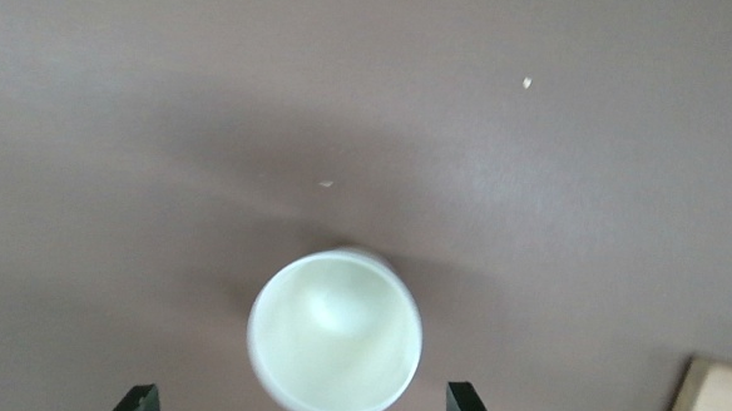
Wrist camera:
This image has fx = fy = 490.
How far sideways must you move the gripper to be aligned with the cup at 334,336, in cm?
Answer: Right by 1.1 cm
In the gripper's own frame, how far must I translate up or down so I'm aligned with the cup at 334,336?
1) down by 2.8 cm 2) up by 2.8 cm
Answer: 1)
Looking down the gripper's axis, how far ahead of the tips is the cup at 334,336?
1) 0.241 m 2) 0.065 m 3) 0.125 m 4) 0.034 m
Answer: 3)
